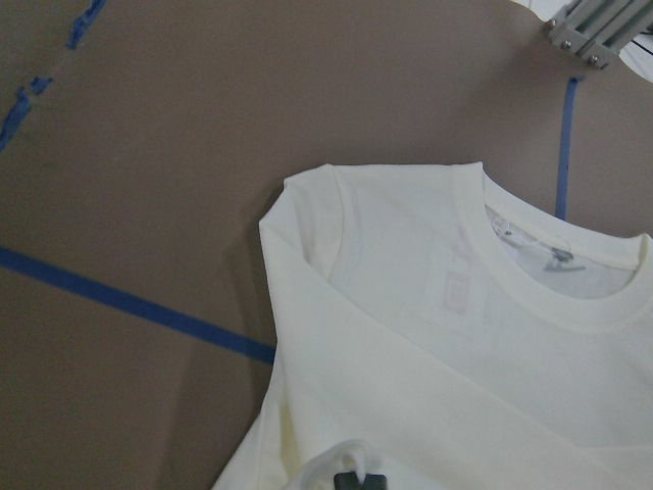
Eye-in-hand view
Operator: What distance is pixel 118,190 from the camera at in cm? Tell me briefly.
Robot: The camera's distance to pixel 118,190 comes out to 30.1 cm.
Operator: What's the depth to pixel 34,361 in cm? Tell me briefly.
Robot: From the lens, pixel 34,361 is about 25.5 cm away.
Operator: How far back from the lens is pixel 608,78 in cm? Tell me briefly.
Robot: Pixel 608,78 has a depth from the camera of 48.6 cm.
Operator: Let me know the depth of pixel 126,92. Measure in cm. Tell me briefly.
Robot: Pixel 126,92 is at a depth of 32.7 cm.
Operator: In this picture, how far from the camera is pixel 110,26 in cm? Tell me briefly.
Robot: Looking through the camera, pixel 110,26 is about 34.2 cm away.
Operator: Work out how far pixel 2,316 is from the camera's viewpoint. Measure in cm. Tell me briefly.
Robot: In camera coordinates, pixel 2,316 has a depth of 25.8 cm.
